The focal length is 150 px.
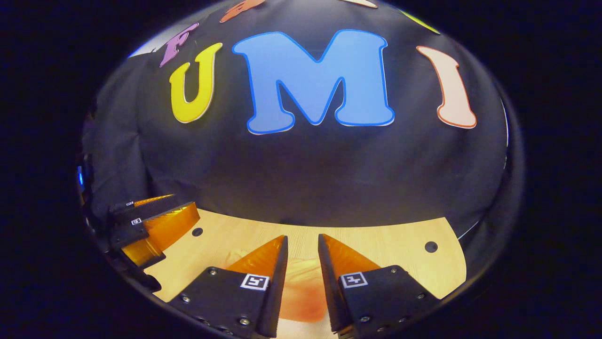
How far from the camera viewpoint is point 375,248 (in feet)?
1.195

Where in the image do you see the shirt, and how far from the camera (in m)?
[303, 287], 0.274 m

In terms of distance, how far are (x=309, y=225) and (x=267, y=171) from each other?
259mm

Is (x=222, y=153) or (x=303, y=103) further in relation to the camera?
(x=222, y=153)

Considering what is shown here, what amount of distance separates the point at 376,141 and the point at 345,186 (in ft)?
0.519

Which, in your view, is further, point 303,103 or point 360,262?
point 303,103

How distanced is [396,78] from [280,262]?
16.31 inches

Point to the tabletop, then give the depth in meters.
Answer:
(385,245), 0.368 meters

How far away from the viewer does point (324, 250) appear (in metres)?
0.108

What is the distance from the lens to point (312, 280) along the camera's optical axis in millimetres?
293

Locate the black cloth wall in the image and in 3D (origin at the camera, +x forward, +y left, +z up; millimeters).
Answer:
(301, 179), at (405, 1, -18)

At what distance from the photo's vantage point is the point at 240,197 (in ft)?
1.593

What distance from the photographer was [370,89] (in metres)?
0.257

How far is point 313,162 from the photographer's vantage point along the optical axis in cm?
37.4

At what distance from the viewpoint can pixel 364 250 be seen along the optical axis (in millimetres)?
368

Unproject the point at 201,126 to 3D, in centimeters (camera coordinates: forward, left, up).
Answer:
(37.7, 31.6, 16.6)

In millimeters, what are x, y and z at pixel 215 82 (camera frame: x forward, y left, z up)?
(302, 248, 296)

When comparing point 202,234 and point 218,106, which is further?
point 202,234

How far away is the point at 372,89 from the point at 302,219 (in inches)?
18.68

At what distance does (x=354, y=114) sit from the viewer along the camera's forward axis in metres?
0.296
